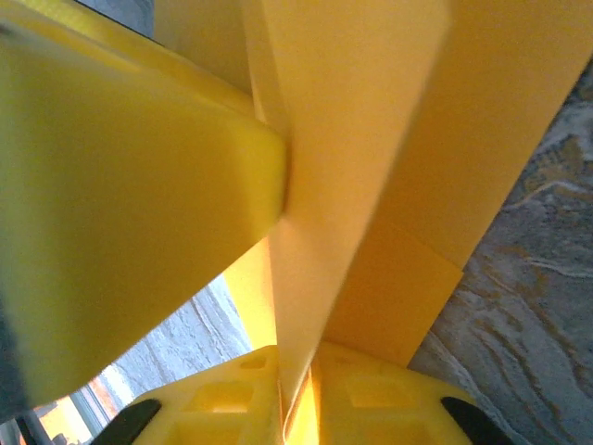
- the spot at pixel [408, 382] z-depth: 3in
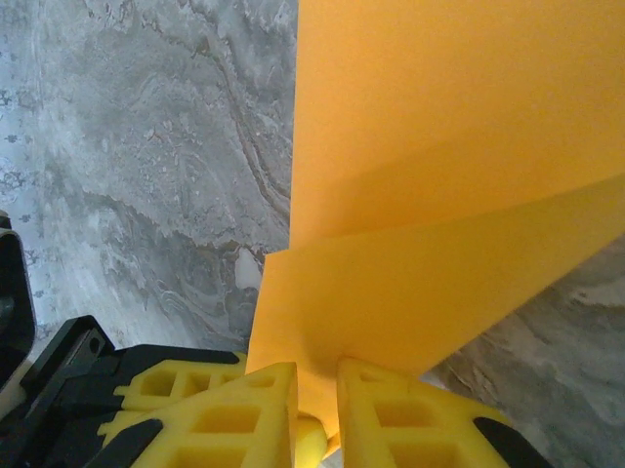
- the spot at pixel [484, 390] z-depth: 3in
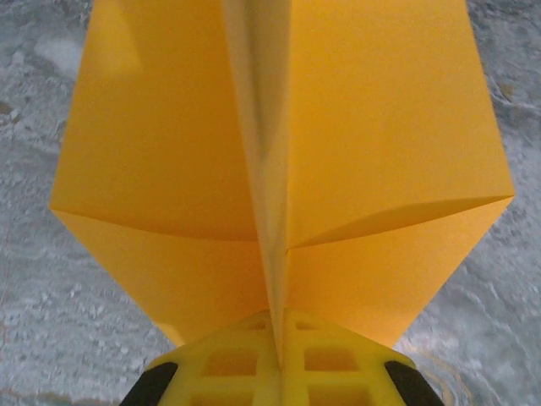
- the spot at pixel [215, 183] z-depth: 3in
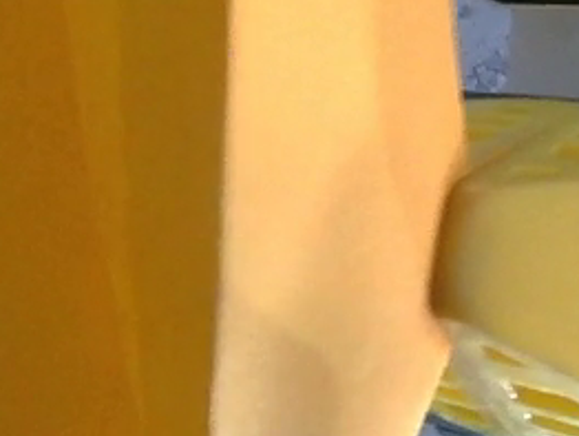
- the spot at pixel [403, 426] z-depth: 4in
